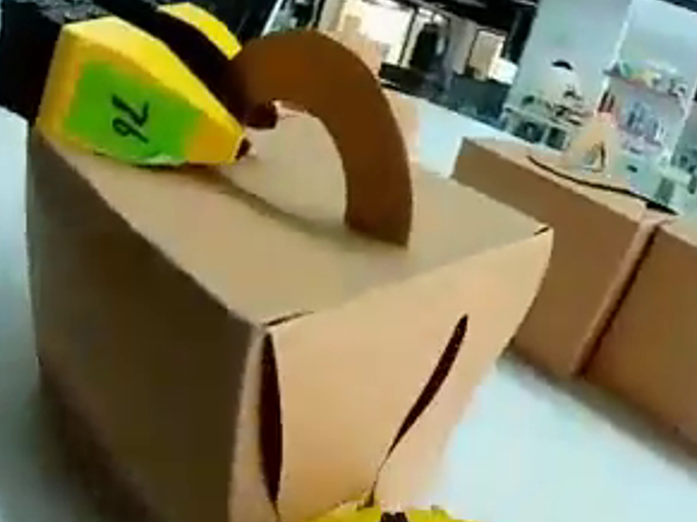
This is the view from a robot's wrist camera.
[request] Let me know the depth of pixel 255,37.
A: 1.201 m B: 0.571 m
[reply] B: 0.571 m
[request] Seen from the camera, which is farther off, pixel 691,312 or pixel 89,415?
A: pixel 89,415 B: pixel 691,312
[reply] B: pixel 691,312
[request] 0.09 m: is pixel 549,422 farther than that from the camera?
A: Yes B: No
[reply] A: Yes
[request] How far back from the lens is pixel 247,238?
A: 0.134 m B: 0.081 m C: 0.224 m
[reply] B: 0.081 m
[request] what is distance of pixel 425,77 to the camera
A: 8.001 m B: 13.579 m C: 4.714 m
[reply] C: 4.714 m
